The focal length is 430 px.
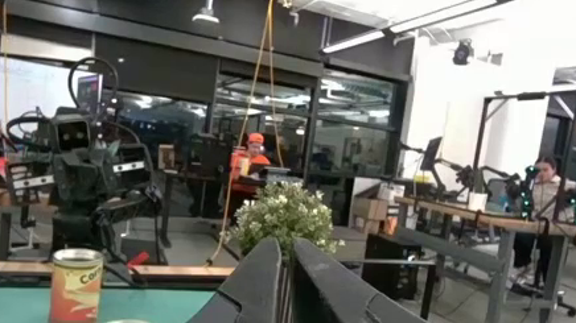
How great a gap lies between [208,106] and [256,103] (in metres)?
0.506

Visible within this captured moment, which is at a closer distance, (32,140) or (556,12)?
(32,140)

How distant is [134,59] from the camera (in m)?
3.960

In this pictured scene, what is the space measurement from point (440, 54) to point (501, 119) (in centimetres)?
97.7

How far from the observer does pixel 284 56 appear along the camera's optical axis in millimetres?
4534

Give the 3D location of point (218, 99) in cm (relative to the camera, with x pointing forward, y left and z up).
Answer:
(425.6, 68.4, 60.2)

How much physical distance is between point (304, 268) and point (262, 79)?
14.553 feet

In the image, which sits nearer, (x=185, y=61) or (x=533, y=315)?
(x=533, y=315)

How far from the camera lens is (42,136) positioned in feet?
1.742

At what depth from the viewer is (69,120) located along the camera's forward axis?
52.0 centimetres

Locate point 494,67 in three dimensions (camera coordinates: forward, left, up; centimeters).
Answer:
(447.7, -201.2, 91.0)

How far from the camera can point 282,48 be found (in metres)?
4.527

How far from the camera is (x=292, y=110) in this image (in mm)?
4556

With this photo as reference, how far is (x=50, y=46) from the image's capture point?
3703mm

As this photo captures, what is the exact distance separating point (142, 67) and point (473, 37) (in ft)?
10.984

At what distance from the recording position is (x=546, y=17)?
4.242m

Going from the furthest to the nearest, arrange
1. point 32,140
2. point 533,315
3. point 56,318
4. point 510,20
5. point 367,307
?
1. point 510,20
2. point 533,315
3. point 32,140
4. point 56,318
5. point 367,307

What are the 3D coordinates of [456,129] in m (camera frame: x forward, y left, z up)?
(4.520, -1.675, 0.310)

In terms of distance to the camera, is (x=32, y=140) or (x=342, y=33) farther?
(x=342, y=33)

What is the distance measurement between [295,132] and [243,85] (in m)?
0.720

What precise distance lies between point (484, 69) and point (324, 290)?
494.3 cm

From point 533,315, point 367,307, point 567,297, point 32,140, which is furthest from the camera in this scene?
point 567,297

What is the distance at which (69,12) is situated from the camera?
375.4 cm
